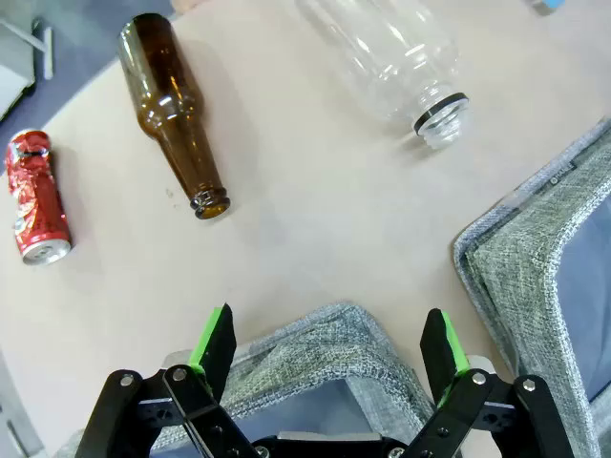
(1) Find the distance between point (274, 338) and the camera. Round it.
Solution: 24 cm.
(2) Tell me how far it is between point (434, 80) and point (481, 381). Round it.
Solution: 17 cm.
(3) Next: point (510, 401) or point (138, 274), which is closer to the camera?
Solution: Point (510, 401).
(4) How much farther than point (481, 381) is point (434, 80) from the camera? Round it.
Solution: 10 cm.
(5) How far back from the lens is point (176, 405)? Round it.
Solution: 8 cm.
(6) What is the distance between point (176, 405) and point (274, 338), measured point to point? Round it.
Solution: 16 cm.
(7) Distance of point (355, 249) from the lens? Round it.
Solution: 24 cm.
